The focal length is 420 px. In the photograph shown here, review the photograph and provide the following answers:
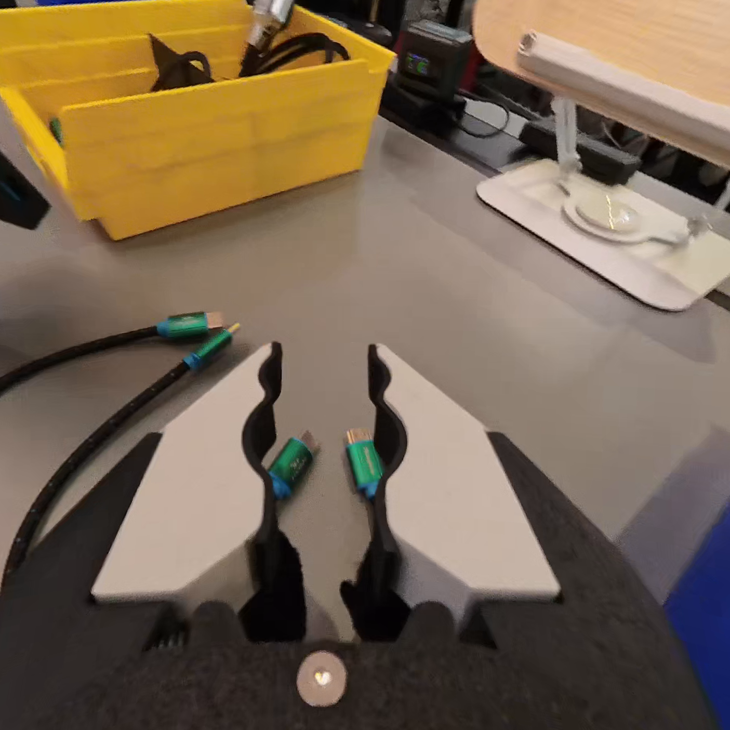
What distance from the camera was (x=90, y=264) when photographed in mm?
313

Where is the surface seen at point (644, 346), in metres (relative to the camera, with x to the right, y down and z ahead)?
(0.210, -0.012, 0.341)

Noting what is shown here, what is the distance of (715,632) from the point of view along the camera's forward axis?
15.1 cm

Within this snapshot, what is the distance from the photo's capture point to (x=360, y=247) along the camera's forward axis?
376 mm

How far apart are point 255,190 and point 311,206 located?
5.4cm

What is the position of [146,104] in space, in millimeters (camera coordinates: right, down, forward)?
(-147, -172, 277)

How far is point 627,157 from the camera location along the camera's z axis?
19.87 inches

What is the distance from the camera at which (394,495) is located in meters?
0.08

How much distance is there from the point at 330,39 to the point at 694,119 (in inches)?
13.02

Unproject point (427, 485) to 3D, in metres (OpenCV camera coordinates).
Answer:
(0.012, 0.023, 0.080)

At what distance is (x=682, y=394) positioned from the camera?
31.3 cm

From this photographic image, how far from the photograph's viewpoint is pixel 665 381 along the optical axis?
12.55 inches

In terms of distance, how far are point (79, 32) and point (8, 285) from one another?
0.26 metres

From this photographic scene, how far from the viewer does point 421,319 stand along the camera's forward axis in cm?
32.6

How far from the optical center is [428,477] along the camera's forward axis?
0.271ft

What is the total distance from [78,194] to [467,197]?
1.166 feet
